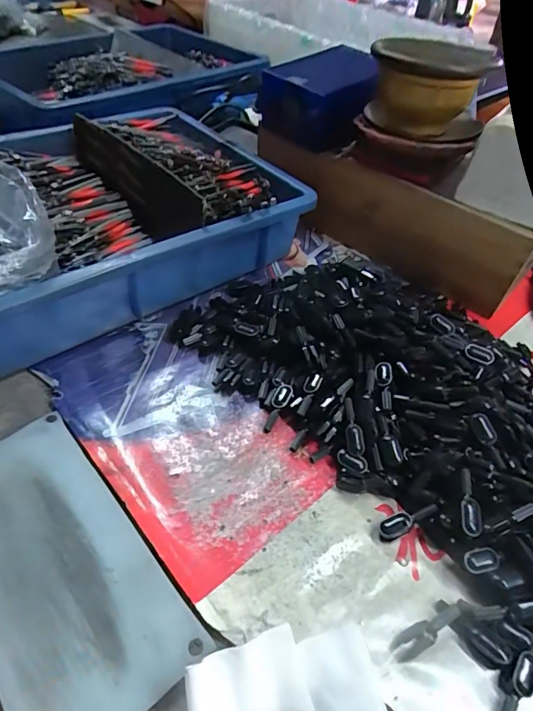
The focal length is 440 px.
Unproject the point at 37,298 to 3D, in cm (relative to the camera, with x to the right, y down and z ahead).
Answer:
(-16.9, -4.2, 32.8)

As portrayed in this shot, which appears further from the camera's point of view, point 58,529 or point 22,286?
point 22,286

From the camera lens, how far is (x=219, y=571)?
0.907ft

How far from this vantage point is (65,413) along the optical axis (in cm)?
34.5

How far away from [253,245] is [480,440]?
273 millimetres

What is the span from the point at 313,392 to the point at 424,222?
0.231m

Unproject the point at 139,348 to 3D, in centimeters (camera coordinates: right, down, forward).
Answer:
(-11.5, -0.6, 40.1)

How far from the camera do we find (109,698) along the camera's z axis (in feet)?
0.734

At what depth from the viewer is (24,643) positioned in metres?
0.239

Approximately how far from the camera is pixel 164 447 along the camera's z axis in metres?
0.334

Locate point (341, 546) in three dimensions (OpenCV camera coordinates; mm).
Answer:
(50, 127, 296)

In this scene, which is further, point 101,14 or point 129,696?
point 101,14

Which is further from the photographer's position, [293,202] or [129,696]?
[293,202]

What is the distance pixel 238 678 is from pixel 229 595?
0.168 ft

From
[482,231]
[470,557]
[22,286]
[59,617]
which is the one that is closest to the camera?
[59,617]

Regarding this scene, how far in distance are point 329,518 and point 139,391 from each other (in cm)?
18.2

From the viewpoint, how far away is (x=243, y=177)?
483 mm

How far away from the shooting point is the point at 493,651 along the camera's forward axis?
25.3 cm

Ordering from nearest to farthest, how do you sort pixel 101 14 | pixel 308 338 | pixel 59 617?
pixel 59 617 < pixel 308 338 < pixel 101 14

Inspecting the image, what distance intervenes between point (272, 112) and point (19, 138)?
0.294 m

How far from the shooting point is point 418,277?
50.8cm

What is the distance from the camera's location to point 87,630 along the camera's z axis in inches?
9.64

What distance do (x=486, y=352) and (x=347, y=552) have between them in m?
0.198
